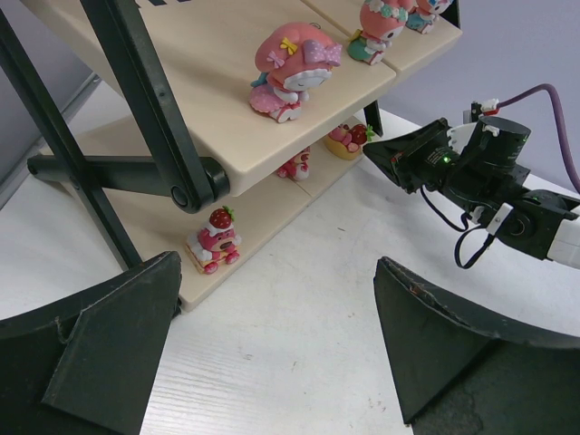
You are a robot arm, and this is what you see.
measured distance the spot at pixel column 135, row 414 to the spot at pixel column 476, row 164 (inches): 17
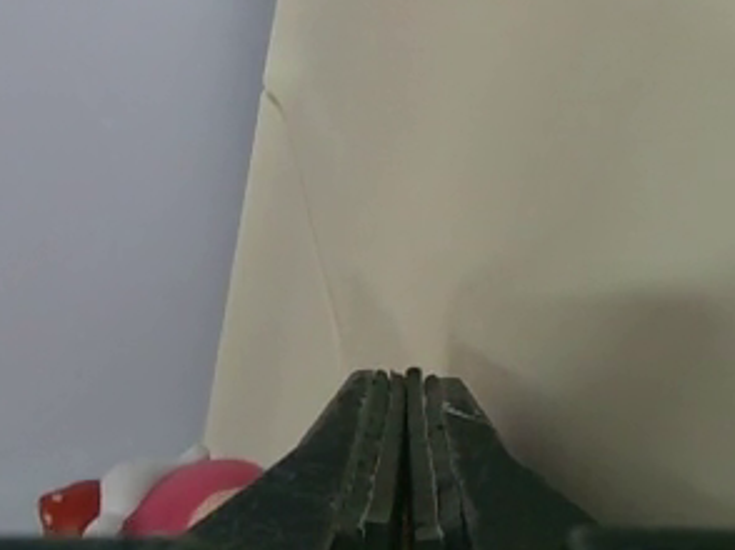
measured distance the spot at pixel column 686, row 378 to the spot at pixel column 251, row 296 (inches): 9
